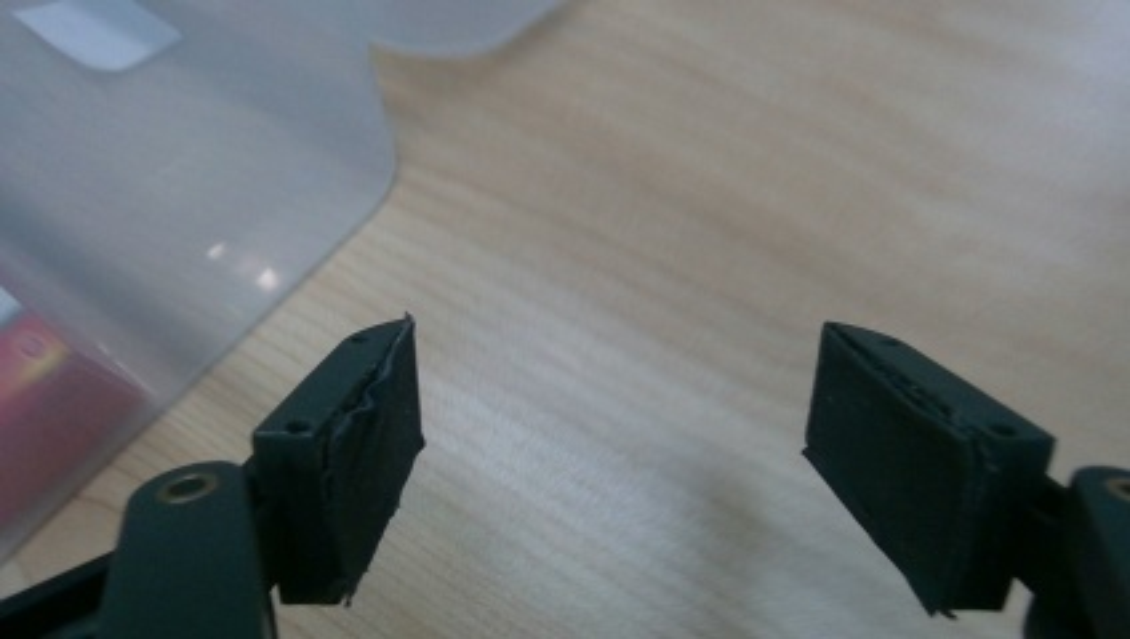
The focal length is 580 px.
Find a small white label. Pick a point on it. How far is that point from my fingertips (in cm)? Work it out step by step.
Where the fingertips would meet: pixel (609, 352), depth ≈ 11.2 cm
Small white label: pixel (107, 33), depth ≈ 19.6 cm
Ahead = object depth - fingertip depth = 19.6 - 11.2 = 8.4 cm
Right of the fingertips ≈ -16.4 cm
Down from the fingertips ≈ -10.4 cm
Straight-line distance = √(ahead² + right² + down²) = √(8.4² + (-16.4)² + (-10.4)²) = 21.2 cm
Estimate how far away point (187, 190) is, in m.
0.164
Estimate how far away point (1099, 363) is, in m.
0.145
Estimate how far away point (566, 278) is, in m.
0.155
